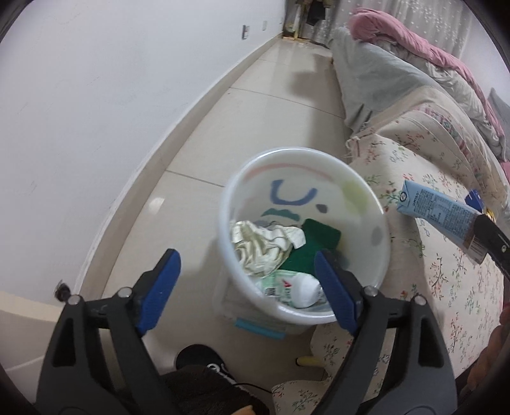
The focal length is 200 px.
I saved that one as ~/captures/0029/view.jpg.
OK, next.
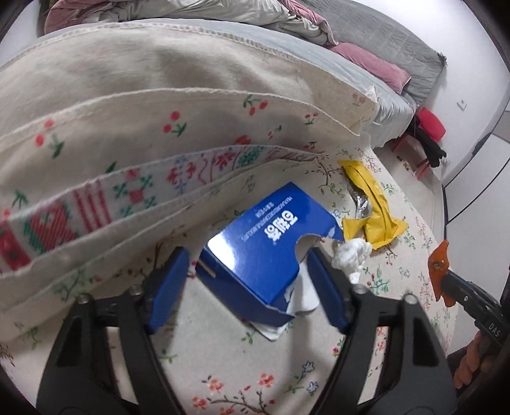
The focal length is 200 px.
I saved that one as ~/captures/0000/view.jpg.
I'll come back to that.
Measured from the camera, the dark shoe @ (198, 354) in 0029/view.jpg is 304 millimetres away.
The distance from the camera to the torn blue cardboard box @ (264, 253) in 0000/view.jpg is 108 millimetres.
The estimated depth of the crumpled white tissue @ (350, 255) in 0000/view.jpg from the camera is 122 millimetres.
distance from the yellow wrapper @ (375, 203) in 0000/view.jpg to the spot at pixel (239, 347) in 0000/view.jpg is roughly 191 millimetres
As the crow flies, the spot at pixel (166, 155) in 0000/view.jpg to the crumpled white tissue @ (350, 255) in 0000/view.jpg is 132 millimetres.
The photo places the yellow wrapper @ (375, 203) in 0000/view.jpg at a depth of 182 millimetres.
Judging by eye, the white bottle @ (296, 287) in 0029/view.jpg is 208 millimetres from the camera.
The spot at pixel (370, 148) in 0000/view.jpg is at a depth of 304 millimetres.
